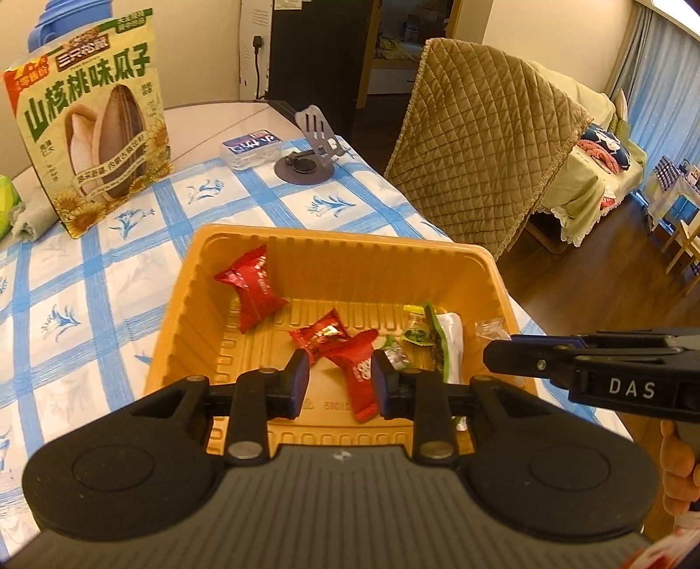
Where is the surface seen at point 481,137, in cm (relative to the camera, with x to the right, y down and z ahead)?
(32.6, -32.4, 66.5)

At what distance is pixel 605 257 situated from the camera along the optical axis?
68.73 inches

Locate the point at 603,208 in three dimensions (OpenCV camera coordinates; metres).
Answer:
(1.534, -0.395, 1.425)

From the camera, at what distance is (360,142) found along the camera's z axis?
2.194 meters

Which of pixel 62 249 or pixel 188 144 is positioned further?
pixel 188 144

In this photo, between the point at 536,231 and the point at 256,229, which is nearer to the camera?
the point at 256,229

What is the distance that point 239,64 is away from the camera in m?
0.908

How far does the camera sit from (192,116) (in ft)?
1.832

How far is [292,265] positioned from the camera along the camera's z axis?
290 mm

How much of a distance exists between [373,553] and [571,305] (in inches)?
72.03

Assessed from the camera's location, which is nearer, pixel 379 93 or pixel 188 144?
pixel 188 144

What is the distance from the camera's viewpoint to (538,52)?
143.9cm

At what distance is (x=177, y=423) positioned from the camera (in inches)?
2.54

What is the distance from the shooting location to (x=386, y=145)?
223.1 cm

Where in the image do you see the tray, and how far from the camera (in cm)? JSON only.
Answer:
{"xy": [438, 255], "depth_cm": 29.2}

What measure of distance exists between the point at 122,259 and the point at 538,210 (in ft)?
6.307

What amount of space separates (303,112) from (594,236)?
244.0cm

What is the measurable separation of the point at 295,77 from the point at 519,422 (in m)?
0.905
